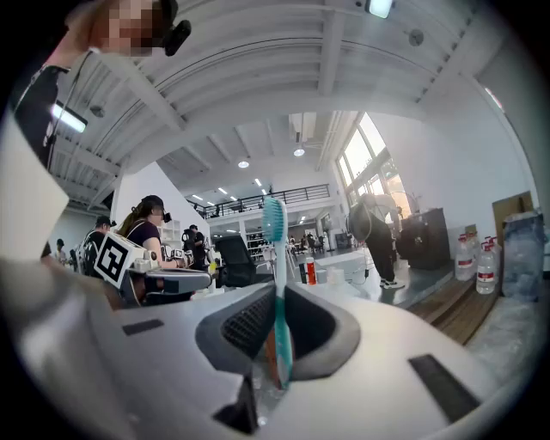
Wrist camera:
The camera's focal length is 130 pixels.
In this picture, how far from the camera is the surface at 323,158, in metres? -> Approx. 6.274 metres
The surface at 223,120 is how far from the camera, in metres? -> Approx. 1.350 metres
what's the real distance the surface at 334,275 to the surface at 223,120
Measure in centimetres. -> Approx. 207.4 centimetres
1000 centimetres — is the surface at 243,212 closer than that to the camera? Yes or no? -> Yes
